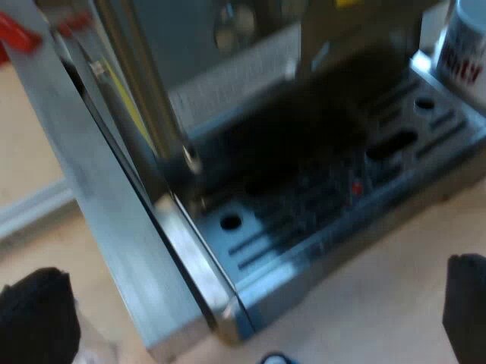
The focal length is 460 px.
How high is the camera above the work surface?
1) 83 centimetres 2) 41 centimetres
2)
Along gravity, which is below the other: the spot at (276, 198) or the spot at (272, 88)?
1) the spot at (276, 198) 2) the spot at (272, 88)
1)
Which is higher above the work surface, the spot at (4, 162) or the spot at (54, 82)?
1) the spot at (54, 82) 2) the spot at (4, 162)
1)
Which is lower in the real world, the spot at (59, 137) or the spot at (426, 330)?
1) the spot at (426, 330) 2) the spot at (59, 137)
1)
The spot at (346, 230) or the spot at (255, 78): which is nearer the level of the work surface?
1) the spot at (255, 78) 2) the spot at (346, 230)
2)
